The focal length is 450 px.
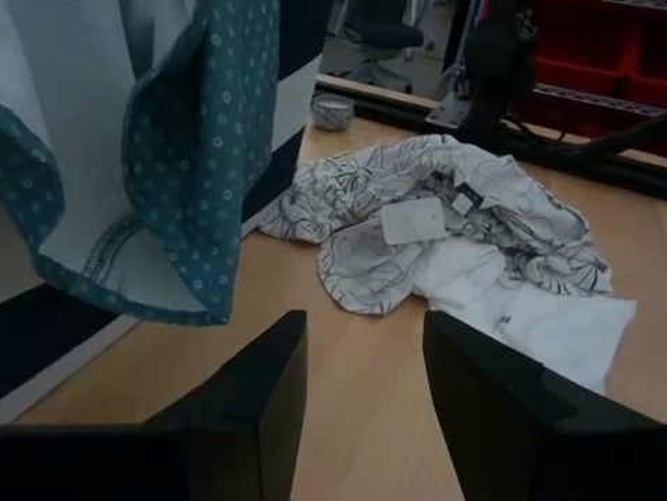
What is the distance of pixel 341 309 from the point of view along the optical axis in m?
0.350

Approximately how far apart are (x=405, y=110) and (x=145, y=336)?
1.837ft

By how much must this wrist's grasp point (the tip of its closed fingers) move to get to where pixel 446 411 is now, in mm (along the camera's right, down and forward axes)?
(15, 13, -18)

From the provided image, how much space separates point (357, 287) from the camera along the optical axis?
36.3 cm

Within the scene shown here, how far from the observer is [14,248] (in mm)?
190

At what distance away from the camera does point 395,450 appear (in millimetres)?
260

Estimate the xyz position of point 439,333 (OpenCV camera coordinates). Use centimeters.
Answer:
(2.2, 1.7, 9.4)

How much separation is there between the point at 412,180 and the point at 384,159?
79 mm

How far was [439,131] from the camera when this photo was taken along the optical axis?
0.669 metres

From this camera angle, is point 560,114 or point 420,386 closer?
point 420,386

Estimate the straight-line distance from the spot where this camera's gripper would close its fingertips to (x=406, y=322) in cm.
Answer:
24.5

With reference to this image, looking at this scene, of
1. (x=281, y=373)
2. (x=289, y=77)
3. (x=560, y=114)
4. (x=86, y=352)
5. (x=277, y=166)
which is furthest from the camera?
(x=560, y=114)

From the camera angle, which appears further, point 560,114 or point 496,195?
point 560,114

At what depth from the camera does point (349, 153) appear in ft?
1.807

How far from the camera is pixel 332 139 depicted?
623 millimetres

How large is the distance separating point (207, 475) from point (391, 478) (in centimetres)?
23.2

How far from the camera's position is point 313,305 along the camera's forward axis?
34.9 centimetres

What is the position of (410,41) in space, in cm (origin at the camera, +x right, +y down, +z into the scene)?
(59.0, -160.5, 346.8)

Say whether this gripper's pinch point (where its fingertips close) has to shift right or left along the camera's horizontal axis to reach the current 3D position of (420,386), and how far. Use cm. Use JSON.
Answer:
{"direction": "right", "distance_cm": 4.9}

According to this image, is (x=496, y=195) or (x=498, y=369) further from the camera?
(x=496, y=195)

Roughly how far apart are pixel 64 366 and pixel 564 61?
2136 millimetres

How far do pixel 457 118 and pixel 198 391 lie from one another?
689 millimetres

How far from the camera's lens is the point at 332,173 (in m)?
0.490

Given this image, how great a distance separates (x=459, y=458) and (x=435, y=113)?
67.6cm

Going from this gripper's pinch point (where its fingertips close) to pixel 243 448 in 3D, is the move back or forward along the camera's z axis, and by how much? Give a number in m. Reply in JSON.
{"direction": "back", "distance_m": 0.056}

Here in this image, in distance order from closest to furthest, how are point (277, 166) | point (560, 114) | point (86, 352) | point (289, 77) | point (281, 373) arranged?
point (281, 373) → point (86, 352) → point (289, 77) → point (277, 166) → point (560, 114)

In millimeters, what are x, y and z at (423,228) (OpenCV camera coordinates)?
(73, -17, 368)
